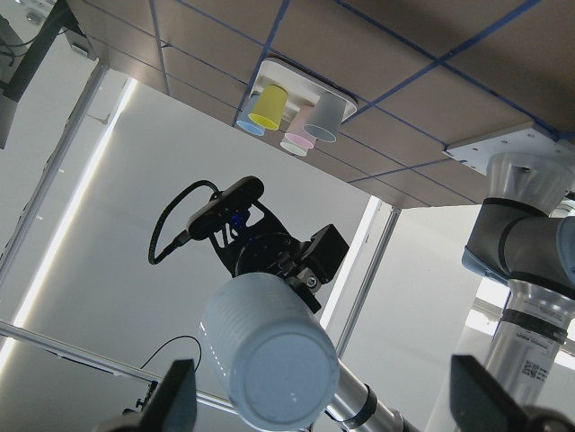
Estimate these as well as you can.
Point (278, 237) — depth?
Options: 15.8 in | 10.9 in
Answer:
15.8 in
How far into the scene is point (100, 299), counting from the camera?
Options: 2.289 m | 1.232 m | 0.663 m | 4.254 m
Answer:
2.289 m
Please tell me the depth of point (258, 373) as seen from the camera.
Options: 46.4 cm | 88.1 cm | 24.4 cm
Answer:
24.4 cm
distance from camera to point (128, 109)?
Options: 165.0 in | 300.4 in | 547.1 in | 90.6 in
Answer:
90.6 in
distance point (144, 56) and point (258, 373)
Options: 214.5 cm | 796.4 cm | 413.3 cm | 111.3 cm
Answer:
111.3 cm
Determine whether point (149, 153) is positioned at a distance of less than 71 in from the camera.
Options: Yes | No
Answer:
No
